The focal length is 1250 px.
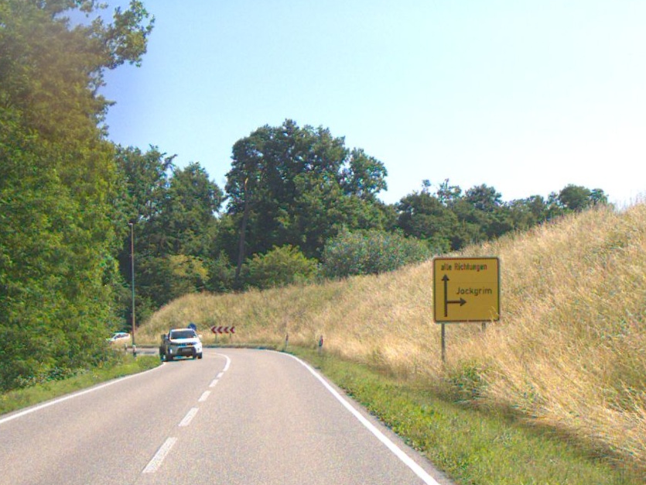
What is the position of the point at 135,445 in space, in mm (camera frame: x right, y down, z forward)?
(-2315, 2375, 15216)

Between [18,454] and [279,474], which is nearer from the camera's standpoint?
[279,474]

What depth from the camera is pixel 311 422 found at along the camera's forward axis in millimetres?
18801

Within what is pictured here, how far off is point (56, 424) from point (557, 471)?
29.4 ft

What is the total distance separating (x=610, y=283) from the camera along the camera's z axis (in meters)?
24.8

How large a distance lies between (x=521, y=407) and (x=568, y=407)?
360cm

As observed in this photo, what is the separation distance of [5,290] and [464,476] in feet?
78.1

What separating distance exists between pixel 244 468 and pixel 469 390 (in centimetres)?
1107

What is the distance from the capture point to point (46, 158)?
35466 millimetres

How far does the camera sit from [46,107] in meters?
39.3

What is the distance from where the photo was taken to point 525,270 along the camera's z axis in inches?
1474

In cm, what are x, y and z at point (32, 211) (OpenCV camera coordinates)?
(-751, -76, 3217)

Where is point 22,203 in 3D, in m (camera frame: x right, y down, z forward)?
(-8.32, -1.03, 34.48)

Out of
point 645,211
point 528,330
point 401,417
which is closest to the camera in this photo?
point 401,417

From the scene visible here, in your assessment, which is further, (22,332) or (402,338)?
(402,338)

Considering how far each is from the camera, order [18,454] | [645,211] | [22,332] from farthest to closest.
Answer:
[22,332] > [645,211] > [18,454]

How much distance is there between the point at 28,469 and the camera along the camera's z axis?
41.2 ft

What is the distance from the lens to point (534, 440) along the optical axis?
1377 cm

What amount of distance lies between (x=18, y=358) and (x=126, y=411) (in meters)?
14.1

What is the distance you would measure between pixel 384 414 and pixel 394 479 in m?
7.87

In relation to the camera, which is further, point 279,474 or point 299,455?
point 299,455

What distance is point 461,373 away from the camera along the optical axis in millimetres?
25421

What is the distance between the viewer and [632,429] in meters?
13.6
